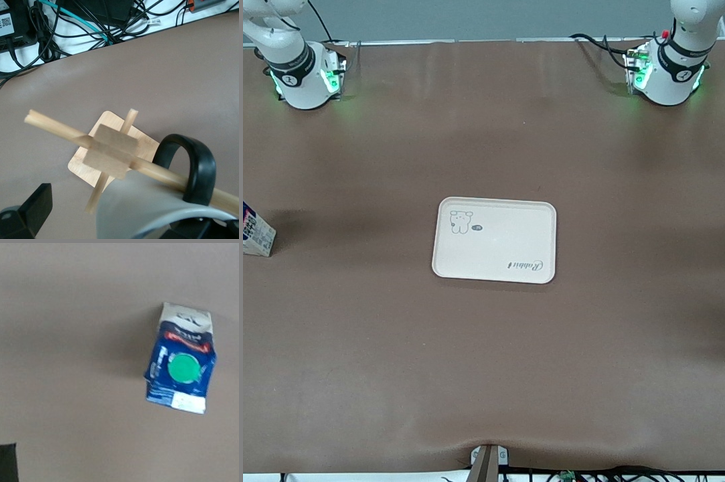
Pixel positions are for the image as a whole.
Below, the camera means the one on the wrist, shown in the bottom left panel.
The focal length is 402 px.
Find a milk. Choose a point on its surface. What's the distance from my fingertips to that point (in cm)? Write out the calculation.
Where the fingertips would meet: at (135, 449), depth: about 16.4 cm
Milk: at (180, 369), depth: about 44.8 cm
Ahead = object depth - fingertip depth = 44.8 - 16.4 = 28.4 cm
Right of the fingertips: about 3.2 cm
Down from the fingertips: about 1.4 cm
Total distance = sqrt(ahead^2 + right^2 + down^2) = sqrt(28.4^2 + 3.2^2 + 1.4^2) = 28.6 cm
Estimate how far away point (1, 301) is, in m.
0.64
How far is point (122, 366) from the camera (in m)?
0.66
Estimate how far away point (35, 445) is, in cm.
68.5
